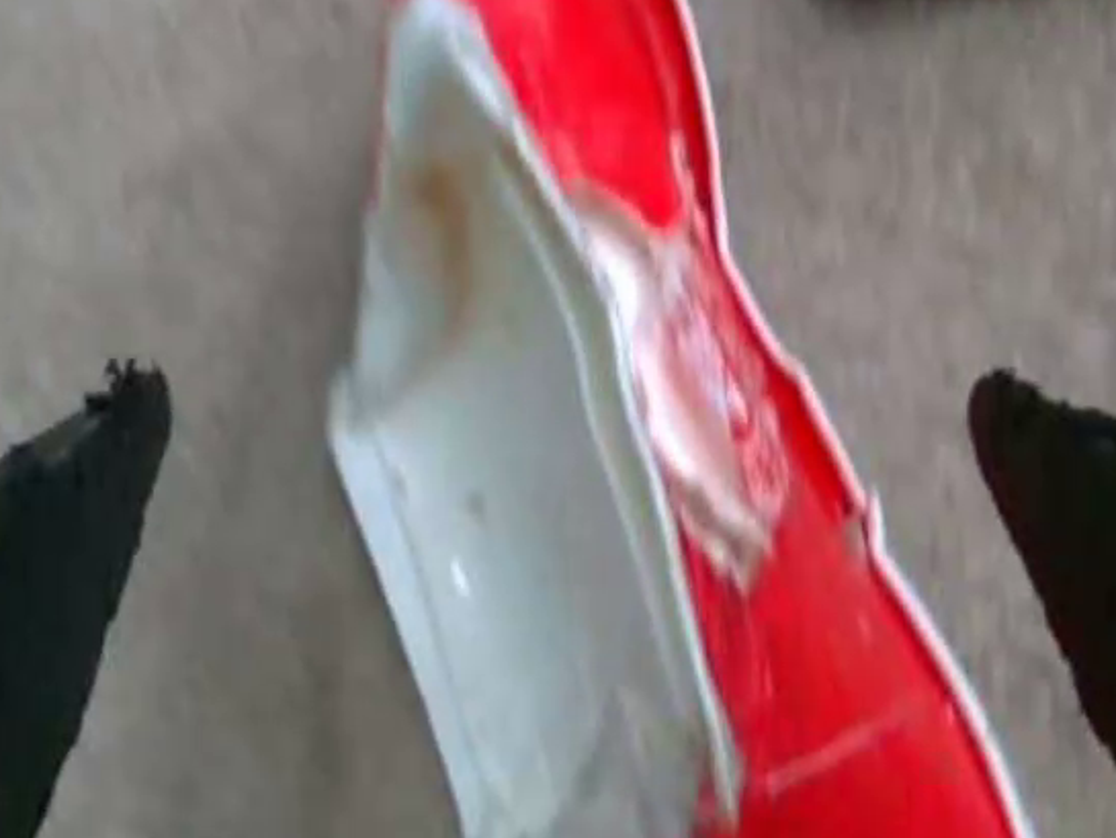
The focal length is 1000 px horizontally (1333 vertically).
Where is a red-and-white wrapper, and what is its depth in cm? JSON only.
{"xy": [670, 529], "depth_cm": 14.7}
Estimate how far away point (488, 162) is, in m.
0.154
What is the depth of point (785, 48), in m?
0.248
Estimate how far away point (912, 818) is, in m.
0.168
